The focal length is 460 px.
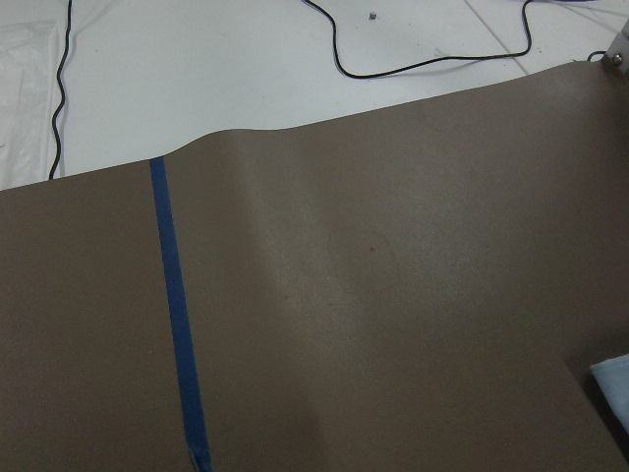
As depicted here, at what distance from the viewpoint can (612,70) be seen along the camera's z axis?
0.366m

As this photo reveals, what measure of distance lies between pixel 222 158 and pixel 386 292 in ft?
0.491

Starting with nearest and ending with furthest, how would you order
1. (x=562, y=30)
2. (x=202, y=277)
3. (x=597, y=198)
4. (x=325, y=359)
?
(x=325, y=359) < (x=202, y=277) < (x=597, y=198) < (x=562, y=30)

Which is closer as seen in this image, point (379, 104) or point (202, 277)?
point (202, 277)

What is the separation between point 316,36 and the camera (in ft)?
1.889

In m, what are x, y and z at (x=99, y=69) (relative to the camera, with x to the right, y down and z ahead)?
(-0.257, -0.202, 0.544)

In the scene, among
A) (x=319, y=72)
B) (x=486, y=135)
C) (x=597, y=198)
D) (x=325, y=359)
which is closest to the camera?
(x=325, y=359)

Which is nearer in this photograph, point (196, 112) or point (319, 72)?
point (196, 112)

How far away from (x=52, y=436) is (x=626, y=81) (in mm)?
460

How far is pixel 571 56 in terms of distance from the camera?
552 mm

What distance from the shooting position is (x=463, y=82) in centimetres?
53.0

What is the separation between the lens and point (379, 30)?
583 millimetres

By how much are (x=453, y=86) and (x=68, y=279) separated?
1.462 feet

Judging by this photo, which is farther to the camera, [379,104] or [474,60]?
[474,60]

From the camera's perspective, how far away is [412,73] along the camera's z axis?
21.21 inches

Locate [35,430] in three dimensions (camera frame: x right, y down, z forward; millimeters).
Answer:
(-140, 96, 228)

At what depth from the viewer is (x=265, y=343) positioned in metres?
0.252

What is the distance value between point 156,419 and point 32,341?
0.286 feet

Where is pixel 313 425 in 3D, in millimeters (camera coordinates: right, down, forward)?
(-1, 93, 229)

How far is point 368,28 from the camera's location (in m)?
0.586

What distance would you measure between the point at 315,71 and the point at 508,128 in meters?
0.273

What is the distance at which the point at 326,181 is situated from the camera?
1.029 ft

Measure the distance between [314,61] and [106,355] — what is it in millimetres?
426
